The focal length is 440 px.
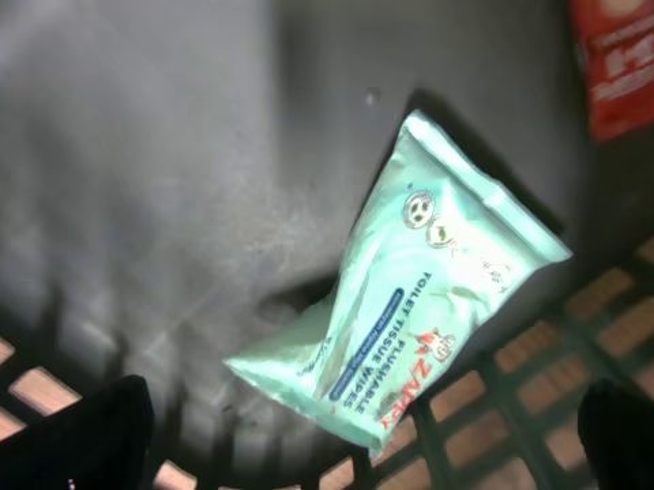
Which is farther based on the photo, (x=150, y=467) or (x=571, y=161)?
(x=150, y=467)

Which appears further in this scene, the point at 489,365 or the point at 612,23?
the point at 489,365

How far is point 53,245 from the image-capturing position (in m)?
0.20

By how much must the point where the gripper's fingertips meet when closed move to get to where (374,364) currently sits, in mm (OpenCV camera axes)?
(12, 14, 83)

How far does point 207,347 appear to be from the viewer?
0.21 m

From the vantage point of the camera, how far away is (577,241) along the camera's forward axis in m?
0.18

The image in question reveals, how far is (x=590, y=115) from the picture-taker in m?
0.17

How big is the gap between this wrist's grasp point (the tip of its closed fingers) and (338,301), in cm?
8.0

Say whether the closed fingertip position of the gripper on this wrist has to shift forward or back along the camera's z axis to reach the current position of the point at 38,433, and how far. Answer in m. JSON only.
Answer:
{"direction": "back", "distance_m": 0.022}

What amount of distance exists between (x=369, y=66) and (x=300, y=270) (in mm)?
88

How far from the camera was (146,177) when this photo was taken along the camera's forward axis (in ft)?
0.60

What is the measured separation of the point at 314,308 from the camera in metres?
0.19

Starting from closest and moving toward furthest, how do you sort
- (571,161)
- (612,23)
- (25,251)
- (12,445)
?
(12,445), (612,23), (571,161), (25,251)

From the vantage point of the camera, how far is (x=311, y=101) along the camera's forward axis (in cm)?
17.1

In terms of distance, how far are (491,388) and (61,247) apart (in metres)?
0.19

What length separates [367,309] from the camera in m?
0.17

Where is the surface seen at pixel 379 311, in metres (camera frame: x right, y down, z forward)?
(0.021, 0.026, 0.173)

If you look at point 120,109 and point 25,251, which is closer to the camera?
point 120,109

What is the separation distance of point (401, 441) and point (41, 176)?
7.30 inches

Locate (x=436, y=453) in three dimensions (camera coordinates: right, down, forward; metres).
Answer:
(0.044, 0.084, 0.174)

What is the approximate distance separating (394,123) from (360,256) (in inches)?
2.13

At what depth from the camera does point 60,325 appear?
0.21 meters

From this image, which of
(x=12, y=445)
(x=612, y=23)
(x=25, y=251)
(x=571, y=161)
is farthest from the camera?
(x=25, y=251)

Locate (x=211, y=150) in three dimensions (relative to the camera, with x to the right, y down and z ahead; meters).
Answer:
(-0.045, -0.038, 0.180)

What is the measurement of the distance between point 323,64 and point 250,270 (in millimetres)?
90

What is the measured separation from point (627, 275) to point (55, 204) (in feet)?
0.76

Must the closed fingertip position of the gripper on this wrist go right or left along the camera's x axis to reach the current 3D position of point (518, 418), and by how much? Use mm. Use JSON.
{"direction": "right", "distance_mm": 64}
